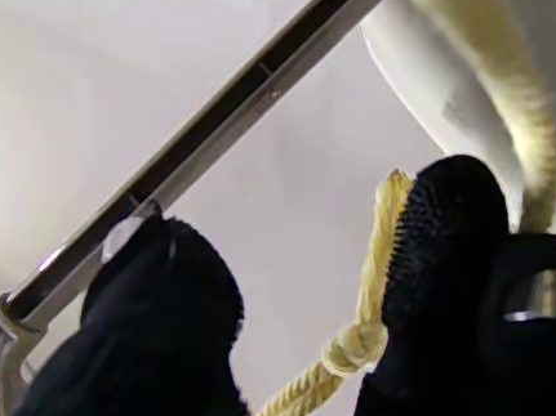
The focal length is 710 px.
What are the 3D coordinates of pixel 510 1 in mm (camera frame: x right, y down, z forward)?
(46, -41, 133)

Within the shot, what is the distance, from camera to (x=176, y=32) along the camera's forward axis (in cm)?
40.5

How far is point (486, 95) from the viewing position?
0.14 m

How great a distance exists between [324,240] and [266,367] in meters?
0.07

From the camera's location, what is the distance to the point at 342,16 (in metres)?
0.14

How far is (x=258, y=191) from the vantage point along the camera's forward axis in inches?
14.83

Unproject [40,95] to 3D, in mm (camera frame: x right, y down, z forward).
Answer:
(-130, -63, 420)

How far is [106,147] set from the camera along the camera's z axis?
15.86 inches

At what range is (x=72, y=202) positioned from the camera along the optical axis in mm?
405

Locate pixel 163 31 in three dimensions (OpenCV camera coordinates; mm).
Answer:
(-62, -99, 407)

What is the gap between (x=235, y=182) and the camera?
0.38 m

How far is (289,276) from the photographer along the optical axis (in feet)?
1.19

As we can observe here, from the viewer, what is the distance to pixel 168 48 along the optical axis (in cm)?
40.5
